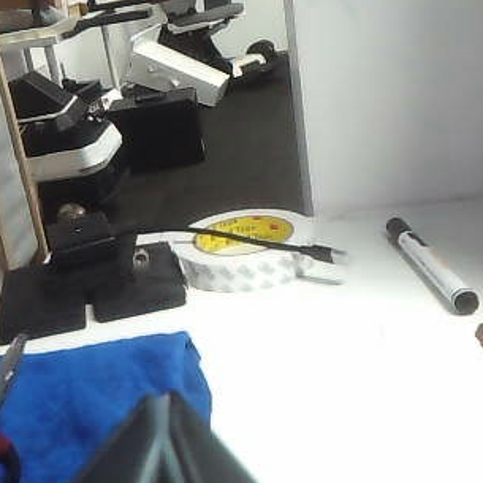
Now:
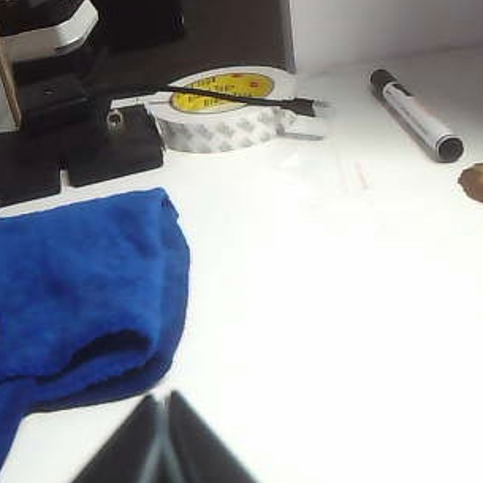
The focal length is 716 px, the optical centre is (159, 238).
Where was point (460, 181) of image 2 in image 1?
[476, 335]
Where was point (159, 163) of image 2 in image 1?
[182, 302]
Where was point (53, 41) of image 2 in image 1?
[77, 163]
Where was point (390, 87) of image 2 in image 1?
[405, 236]
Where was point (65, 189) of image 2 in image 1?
[90, 324]
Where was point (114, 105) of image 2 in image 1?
[139, 241]
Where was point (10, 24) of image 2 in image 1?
[37, 146]
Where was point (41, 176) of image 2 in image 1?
[67, 311]
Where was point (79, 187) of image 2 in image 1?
[104, 323]
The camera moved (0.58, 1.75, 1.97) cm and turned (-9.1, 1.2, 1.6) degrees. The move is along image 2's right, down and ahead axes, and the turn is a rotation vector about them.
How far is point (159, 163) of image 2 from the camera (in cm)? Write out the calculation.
Match in image 1: (182, 302)
Lens distortion: small
With the camera's turn undone = (182, 302) rotated by (9.1, -1.2, -1.6) degrees = (167, 188)
Shift in y = 188 − 163 = 25 px
Pixels from centre = 188 − 238 = -50 px
Depth = (focal length × move down − pixels from centre × move ahead) / shift = (716 × 1.75 − (-50) × 1.97) / 25 = (1253 − (-98.5)) / 25 = 1351.5 / 25 = 54.1 cm
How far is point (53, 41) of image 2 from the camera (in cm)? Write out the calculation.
Match in image 1: (77, 163)
Lens distortion: small
With the camera's turn undone = (77, 163) rotated by (9.1, -1.2, -1.6) degrees = (55, 47)
Shift in y = 47 − 41 = 6 px, too small to triangulate
Depth ≈ 306.1 cm
